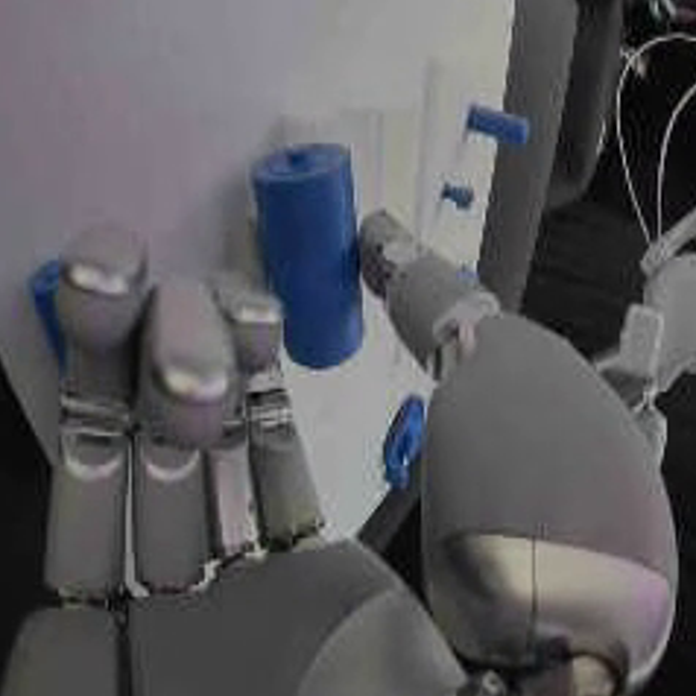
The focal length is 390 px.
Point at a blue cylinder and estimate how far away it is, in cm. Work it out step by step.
Pixel: (308, 223)
Endpoints: (265, 262), (355, 251)
Size in pixels = √((355 - 265)² + (262 - 251)²) = 91 px
True size ≈ 3.2 cm
Depth = focal length × true size / size in pixels = 390 × 3.2 / 91 = 13.7 cm
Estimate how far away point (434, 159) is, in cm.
23.3
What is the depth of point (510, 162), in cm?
40.2
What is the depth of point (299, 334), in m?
0.149
